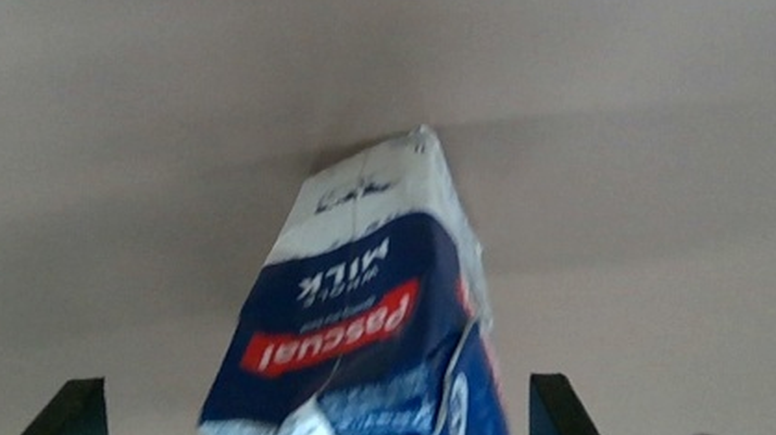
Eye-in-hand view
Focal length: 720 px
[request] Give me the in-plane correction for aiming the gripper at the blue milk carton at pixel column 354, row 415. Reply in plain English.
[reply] 8 millimeters right and 14 millimeters down to line up with the blue milk carton.
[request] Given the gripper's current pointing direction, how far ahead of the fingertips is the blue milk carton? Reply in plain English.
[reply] Roughly 13 millimeters.
